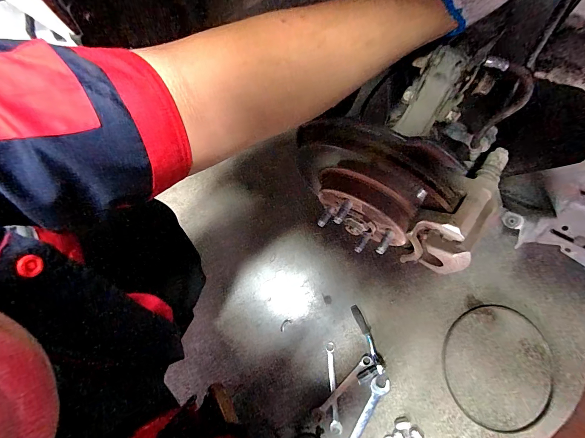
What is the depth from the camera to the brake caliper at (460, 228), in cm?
37.8
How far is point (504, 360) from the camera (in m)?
0.68
